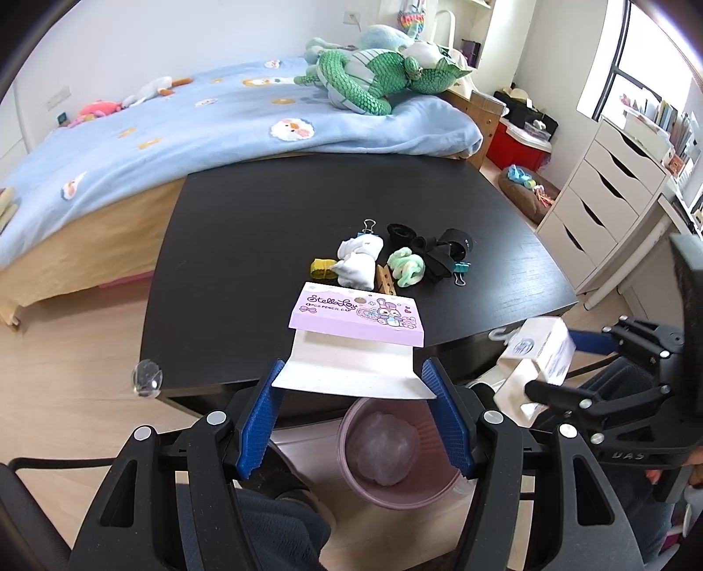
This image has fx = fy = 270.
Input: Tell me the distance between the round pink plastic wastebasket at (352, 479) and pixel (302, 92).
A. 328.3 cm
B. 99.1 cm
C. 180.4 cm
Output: B. 99.1 cm
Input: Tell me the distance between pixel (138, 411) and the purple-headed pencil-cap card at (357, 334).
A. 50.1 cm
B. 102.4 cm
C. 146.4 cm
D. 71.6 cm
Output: D. 71.6 cm
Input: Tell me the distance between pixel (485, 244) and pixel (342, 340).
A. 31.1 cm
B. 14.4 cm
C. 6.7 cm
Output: A. 31.1 cm
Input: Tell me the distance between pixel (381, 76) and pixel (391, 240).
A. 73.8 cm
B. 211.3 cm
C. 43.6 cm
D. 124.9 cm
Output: C. 43.6 cm
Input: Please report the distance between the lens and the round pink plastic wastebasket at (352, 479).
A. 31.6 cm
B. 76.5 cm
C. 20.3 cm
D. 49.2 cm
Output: A. 31.6 cm
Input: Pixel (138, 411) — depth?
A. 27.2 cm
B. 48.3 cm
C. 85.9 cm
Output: B. 48.3 cm
